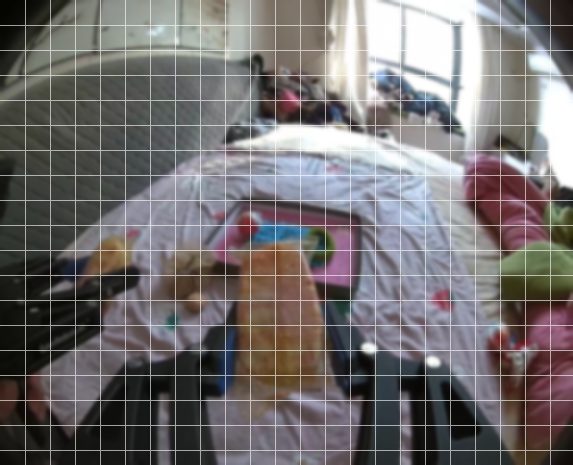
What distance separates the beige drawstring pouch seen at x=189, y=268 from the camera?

Approximately 13.8in.

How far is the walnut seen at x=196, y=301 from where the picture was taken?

Approximately 13.0in.

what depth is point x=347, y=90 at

Approximately 73.2in.

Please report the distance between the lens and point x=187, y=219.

Approximately 20.9in.

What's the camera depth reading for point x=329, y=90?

Approximately 77.8in.

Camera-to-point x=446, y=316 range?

Approximately 12.3in.

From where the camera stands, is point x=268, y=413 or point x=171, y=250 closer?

Point x=268, y=413.

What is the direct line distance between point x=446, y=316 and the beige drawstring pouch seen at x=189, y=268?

Approximately 18.6in.

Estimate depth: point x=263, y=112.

Approximately 61.7in.

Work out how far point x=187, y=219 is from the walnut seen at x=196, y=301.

Approximately 11.1in.

